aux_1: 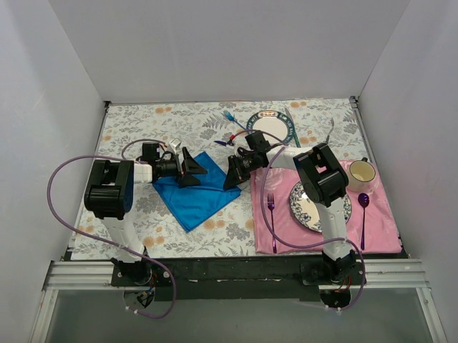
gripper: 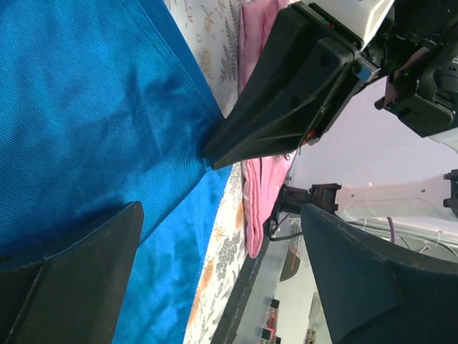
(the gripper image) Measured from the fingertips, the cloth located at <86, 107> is 0.08m away.
